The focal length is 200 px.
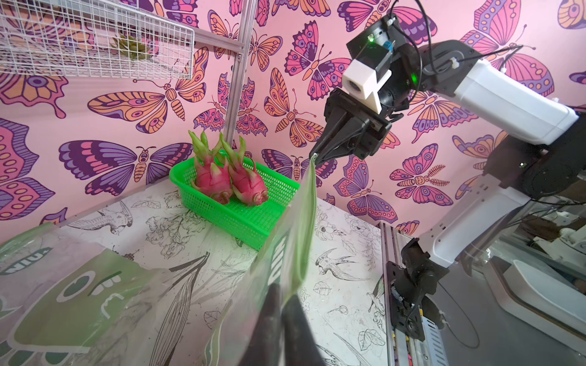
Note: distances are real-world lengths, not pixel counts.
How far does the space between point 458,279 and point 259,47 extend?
1.01 m

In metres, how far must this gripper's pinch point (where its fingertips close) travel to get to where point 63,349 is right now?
0.29

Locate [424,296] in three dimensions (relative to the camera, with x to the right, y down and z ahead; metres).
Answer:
(0.376, 0.292, 0.546)

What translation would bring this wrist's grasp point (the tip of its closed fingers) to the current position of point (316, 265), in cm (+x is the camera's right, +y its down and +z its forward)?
(8.6, 16.5, 44.8)

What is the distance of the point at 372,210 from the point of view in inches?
31.83

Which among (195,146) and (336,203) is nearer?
(195,146)

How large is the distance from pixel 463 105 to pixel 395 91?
0.12 meters

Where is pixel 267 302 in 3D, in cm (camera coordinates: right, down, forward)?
(-0.6, 4.5, 8.0)

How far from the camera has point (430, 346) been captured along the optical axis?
452 millimetres

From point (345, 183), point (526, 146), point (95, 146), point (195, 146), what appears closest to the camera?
point (526, 146)

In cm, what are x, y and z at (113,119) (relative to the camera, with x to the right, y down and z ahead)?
(-40.2, -13.2, 48.4)

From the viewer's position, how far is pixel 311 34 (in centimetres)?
67.8

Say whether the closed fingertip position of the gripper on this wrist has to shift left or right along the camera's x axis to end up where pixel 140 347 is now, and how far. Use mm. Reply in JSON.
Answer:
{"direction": "left", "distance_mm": 219}

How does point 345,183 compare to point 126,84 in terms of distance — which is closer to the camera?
point 126,84

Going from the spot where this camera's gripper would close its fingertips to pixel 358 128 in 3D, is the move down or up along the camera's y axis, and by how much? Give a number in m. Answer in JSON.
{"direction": "up", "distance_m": 0.116}

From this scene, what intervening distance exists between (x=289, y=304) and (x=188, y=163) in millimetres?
579

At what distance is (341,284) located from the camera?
51.9 centimetres

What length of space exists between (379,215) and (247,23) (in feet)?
2.69

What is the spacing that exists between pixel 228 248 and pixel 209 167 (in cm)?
21.2

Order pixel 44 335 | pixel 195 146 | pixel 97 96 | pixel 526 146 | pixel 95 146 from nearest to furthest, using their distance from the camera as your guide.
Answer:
pixel 44 335, pixel 526 146, pixel 97 96, pixel 95 146, pixel 195 146

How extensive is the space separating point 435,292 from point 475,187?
0.33m

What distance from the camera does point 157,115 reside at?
0.59m

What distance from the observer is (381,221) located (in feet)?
2.66

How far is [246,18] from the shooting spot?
0.71m

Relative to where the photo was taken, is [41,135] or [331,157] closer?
[331,157]

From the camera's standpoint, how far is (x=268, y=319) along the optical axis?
7.1 centimetres

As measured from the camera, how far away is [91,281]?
284 mm
